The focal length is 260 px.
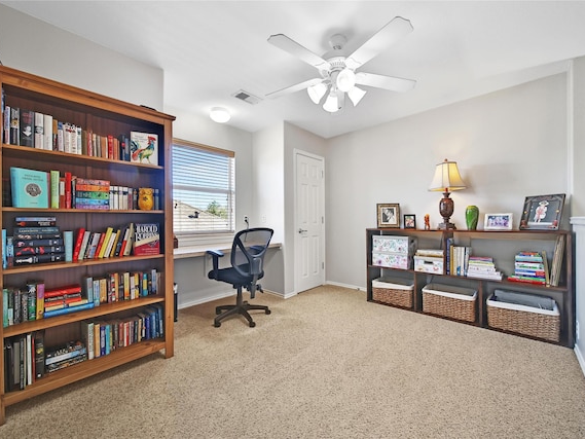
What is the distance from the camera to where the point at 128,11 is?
174 cm

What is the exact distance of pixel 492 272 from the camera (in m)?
2.53

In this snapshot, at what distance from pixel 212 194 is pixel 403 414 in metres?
3.17

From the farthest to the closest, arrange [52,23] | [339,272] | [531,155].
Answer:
1. [339,272]
2. [531,155]
3. [52,23]

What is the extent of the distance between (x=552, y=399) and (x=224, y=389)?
78.9 inches

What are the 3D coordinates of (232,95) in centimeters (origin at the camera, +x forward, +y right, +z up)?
(289, -66, 139)

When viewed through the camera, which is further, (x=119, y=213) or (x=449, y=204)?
(x=449, y=204)

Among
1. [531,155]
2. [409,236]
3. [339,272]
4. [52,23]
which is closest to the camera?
[52,23]

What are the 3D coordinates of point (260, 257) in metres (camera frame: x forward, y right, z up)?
(2.73, -0.33, -0.40)

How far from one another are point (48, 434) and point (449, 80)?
155 inches

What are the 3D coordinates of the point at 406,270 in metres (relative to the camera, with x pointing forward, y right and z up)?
(3.09, 1.39, -0.62)

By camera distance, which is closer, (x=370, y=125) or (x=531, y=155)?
(x=531, y=155)

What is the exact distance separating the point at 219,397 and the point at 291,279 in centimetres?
215

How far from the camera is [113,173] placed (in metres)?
2.10

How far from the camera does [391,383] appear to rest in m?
1.68

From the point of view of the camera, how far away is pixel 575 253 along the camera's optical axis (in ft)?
6.96

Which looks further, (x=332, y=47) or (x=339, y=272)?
(x=339, y=272)

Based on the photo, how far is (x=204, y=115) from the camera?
11.5 feet

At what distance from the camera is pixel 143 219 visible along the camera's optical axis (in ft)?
7.39

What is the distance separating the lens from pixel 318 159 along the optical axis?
4.20 metres

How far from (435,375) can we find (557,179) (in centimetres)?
226

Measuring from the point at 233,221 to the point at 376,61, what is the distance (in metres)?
2.71

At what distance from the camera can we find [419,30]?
1.84 metres
